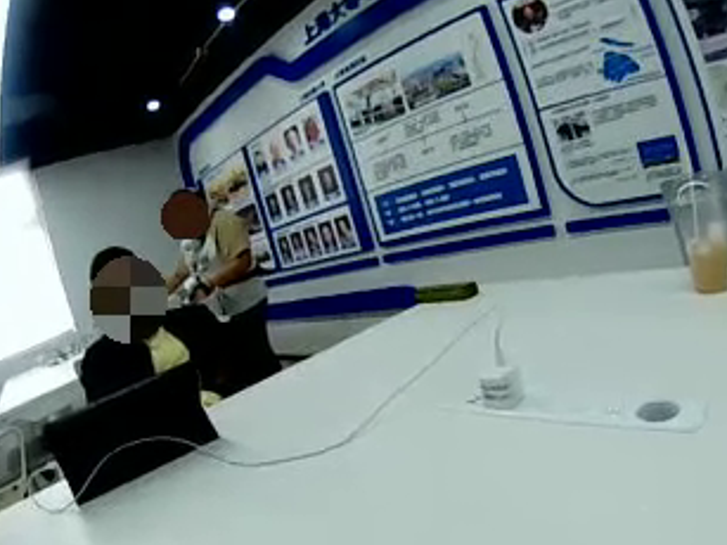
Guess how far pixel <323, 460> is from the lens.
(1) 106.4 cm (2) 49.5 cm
2
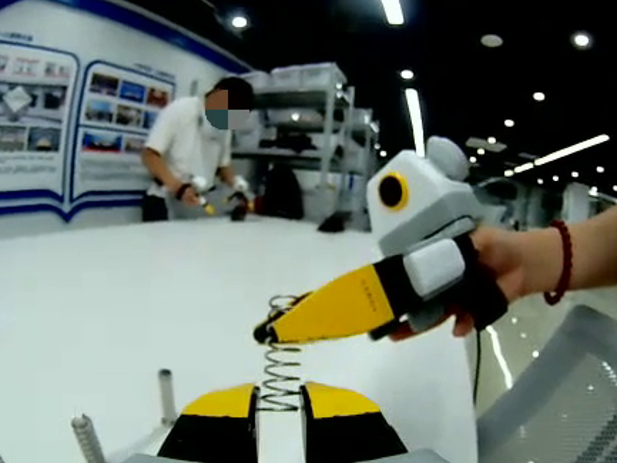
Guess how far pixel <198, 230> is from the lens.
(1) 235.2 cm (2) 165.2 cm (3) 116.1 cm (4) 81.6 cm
3
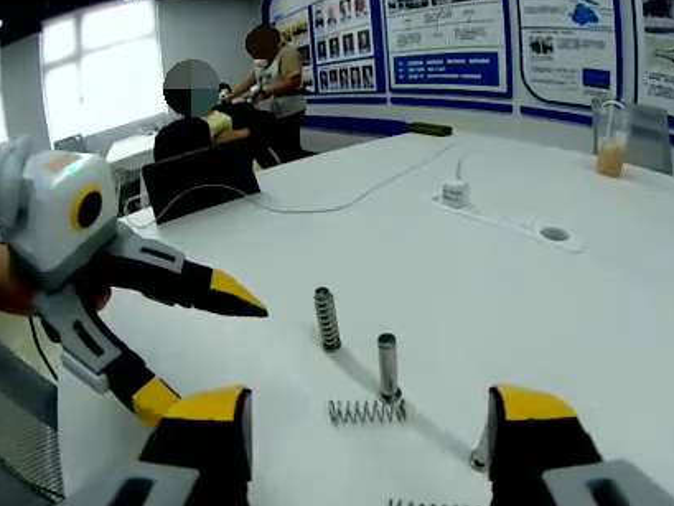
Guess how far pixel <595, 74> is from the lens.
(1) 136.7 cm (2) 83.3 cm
1
